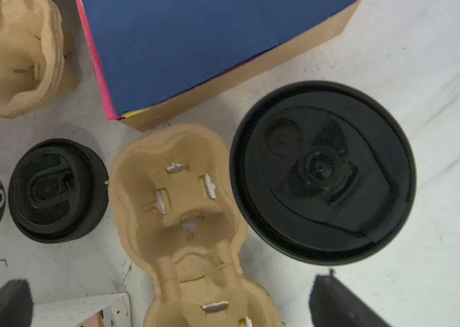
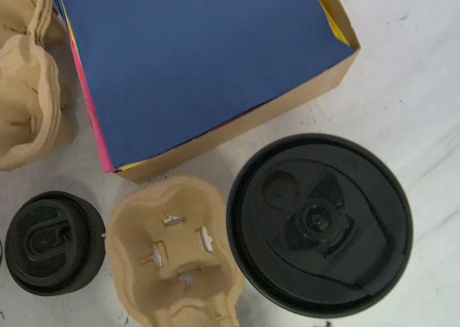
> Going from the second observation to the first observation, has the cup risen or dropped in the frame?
risen
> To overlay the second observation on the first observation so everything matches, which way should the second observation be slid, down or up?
up
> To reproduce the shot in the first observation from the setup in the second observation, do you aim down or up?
down
